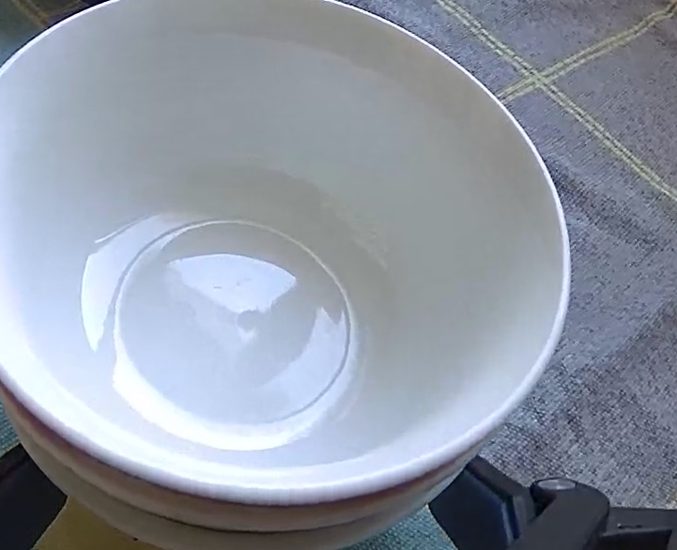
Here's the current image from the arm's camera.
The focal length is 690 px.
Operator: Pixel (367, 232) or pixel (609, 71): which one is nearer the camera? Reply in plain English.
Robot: Pixel (367, 232) is the nearer one.
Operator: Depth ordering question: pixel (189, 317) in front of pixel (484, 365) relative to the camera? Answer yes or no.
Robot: no
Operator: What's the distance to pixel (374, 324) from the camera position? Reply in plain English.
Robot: That's 132 mm.
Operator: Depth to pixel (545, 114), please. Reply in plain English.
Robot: Its depth is about 274 mm.
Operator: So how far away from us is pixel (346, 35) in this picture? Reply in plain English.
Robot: Maybe 128 mm.
